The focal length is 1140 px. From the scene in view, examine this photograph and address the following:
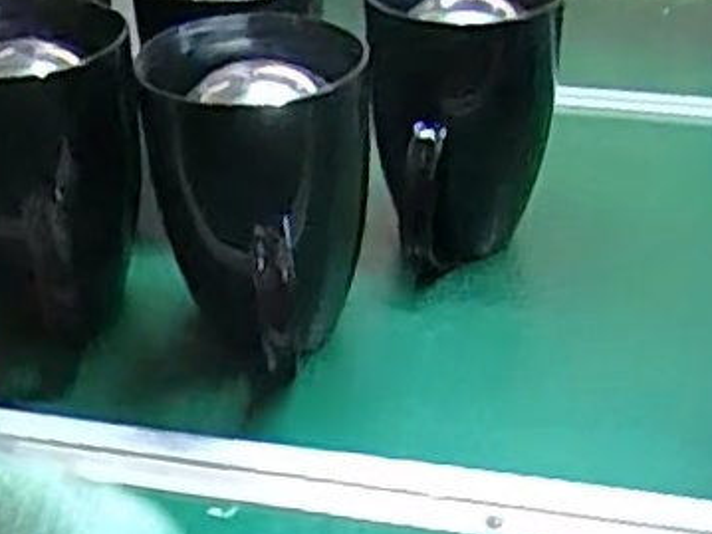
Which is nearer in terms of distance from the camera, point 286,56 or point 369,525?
point 369,525

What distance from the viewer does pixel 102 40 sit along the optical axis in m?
0.690

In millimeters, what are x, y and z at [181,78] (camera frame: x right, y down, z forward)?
(-105, -113, 686)

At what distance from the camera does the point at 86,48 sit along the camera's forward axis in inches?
27.10

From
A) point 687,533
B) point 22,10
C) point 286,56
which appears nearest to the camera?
point 687,533

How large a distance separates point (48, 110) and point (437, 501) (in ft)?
1.065

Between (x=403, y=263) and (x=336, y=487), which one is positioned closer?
(x=336, y=487)

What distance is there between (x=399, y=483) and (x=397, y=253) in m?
0.229

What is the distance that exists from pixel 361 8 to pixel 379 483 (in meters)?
0.301

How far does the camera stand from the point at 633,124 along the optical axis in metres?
1.019

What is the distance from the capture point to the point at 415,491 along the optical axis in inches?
23.42

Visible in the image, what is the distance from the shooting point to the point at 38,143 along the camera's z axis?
704 mm

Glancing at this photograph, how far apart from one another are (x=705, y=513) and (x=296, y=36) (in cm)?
35.2

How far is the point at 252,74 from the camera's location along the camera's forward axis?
2.113 feet

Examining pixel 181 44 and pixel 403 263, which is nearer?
pixel 181 44

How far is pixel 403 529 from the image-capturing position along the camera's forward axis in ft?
1.912

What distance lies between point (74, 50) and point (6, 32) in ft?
0.203

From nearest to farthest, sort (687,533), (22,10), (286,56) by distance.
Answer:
1. (687,533)
2. (286,56)
3. (22,10)

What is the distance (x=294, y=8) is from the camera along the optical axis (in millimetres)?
677

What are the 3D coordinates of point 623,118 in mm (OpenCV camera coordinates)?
(243, -135, 1020)

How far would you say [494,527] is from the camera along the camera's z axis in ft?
1.889

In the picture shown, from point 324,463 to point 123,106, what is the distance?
23.5 centimetres

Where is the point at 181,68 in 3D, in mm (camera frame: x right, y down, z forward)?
(-105, -120, 689)
